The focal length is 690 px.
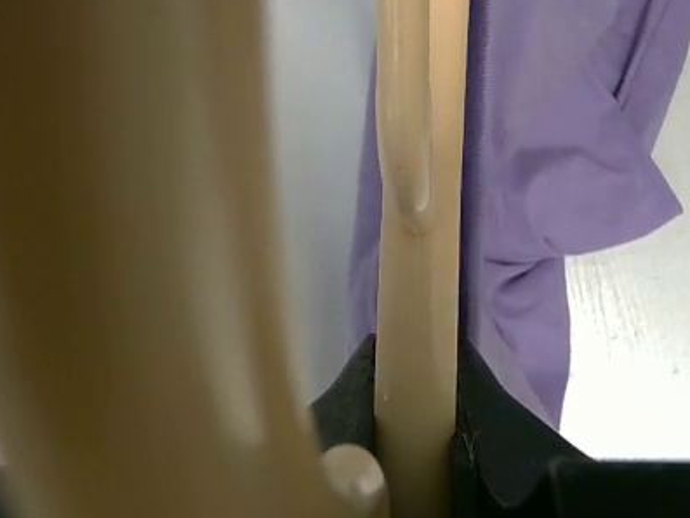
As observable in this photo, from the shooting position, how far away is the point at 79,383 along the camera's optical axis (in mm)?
67

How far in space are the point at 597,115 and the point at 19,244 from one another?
35.8cm

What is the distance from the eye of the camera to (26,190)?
66mm

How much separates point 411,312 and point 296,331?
1.089 ft

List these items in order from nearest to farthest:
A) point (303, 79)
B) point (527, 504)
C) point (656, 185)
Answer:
point (527, 504) < point (656, 185) < point (303, 79)

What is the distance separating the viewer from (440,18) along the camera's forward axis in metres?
0.098

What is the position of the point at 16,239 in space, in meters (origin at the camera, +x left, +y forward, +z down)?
(0.030, 0.067, -0.002)

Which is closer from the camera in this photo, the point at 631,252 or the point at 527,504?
the point at 527,504

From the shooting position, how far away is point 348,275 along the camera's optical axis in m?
0.413

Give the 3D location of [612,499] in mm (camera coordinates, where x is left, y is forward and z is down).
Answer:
(-13, 32, 12)

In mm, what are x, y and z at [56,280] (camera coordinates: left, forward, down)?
(27, 68, 2)

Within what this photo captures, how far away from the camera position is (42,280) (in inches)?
2.66

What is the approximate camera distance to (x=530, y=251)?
379mm

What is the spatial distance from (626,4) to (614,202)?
4.80 inches

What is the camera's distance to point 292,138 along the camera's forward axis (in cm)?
42.9

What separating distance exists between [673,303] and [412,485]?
0.340m

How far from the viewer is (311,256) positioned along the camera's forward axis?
42.2cm

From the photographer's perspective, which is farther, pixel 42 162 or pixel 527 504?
pixel 42 162

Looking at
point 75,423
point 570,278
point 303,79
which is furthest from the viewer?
point 303,79

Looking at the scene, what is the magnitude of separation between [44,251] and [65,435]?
0.056 ft

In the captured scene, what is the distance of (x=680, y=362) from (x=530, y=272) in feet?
0.332

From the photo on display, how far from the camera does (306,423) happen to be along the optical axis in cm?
9.8

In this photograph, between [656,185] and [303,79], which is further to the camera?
[303,79]
